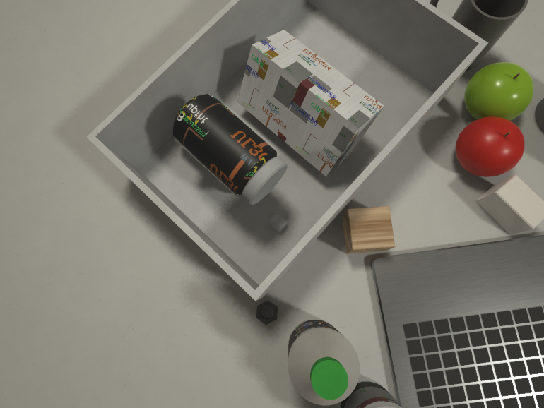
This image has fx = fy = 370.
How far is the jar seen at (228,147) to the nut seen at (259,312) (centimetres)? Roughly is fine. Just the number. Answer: 21
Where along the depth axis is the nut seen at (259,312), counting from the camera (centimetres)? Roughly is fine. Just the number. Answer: 46
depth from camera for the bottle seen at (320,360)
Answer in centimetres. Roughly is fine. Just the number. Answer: 31
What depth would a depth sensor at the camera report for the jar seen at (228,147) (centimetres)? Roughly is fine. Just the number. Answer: 38
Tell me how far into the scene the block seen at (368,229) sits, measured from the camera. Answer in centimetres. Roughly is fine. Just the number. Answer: 44
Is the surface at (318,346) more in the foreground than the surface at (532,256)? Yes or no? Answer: Yes.
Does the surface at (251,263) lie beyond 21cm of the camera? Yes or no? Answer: Yes.
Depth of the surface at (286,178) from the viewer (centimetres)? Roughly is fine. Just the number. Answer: 51
